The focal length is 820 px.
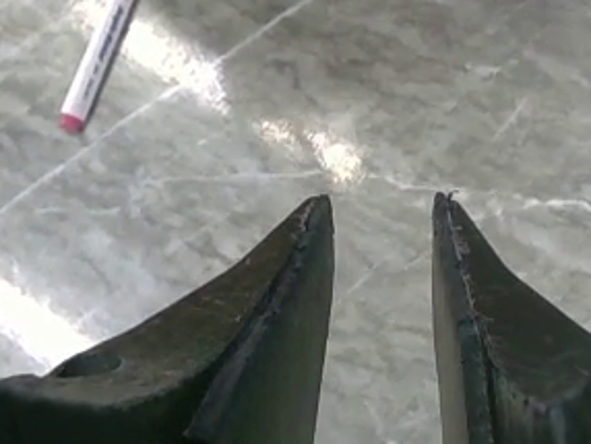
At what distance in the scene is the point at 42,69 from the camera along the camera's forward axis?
1.513ft

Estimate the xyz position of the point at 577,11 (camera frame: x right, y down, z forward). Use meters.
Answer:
(0.147, -0.110, 0.402)

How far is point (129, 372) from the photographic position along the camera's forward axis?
0.078 metres

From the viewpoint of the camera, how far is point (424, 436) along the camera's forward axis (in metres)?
0.388

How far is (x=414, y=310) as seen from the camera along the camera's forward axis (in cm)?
39.7

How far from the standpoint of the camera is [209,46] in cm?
44.3

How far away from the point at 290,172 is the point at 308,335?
0.298 m

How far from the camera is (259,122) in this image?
0.429 metres

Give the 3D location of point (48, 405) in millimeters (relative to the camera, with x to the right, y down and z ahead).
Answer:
(-13, 10, 47)

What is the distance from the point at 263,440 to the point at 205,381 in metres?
0.020

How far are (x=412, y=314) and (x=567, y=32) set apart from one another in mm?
166

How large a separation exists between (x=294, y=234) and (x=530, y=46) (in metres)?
0.317

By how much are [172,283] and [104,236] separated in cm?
4.5

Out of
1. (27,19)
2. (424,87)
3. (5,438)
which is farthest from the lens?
(27,19)

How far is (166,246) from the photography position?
429mm

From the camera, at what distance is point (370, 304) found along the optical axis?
402 millimetres

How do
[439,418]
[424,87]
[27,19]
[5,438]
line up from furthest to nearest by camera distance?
[27,19]
[424,87]
[439,418]
[5,438]

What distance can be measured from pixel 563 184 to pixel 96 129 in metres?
0.246

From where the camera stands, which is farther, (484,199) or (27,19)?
(27,19)

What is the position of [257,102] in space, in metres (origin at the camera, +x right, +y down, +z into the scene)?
(-0.020, -0.064, 0.432)

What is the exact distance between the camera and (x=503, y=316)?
0.299 ft

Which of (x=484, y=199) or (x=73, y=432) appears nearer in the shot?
(x=73, y=432)

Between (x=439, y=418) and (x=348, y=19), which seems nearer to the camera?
(x=439, y=418)
